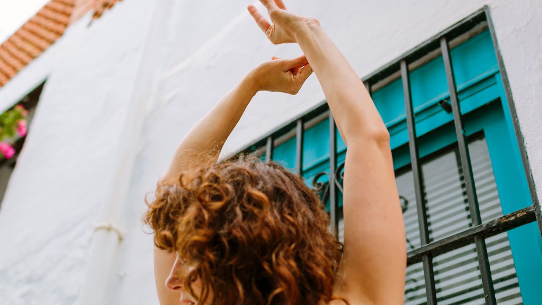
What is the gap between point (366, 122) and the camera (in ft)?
3.55

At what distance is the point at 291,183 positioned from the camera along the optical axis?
1.03 m

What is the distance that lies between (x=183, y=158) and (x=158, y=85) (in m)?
2.06

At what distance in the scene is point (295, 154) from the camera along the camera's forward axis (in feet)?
7.68

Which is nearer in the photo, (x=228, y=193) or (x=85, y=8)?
(x=228, y=193)

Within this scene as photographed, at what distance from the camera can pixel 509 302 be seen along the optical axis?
150 centimetres

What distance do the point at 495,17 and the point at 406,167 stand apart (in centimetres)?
59

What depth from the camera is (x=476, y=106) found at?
5.96ft

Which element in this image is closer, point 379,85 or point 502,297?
point 502,297

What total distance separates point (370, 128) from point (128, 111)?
7.47 feet

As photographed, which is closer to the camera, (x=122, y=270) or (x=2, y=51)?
(x=122, y=270)

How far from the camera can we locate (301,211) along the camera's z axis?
3.22 ft

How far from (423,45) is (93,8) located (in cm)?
366

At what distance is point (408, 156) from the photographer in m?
2.02

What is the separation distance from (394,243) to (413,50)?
120 centimetres

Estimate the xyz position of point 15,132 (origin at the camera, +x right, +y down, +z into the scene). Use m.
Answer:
(-2.11, -0.16, 4.60)

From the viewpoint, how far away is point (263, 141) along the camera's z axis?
7.99ft

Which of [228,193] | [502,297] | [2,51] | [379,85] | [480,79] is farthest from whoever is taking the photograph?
[2,51]

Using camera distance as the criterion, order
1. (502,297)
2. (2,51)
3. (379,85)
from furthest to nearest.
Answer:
(2,51)
(379,85)
(502,297)

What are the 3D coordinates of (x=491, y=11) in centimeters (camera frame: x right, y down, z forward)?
(73, -46, 182)

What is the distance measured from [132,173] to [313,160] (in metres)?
1.09

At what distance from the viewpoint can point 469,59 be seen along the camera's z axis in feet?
6.35

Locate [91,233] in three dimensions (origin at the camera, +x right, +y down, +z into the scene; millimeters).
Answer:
(-903, 411, 2789)
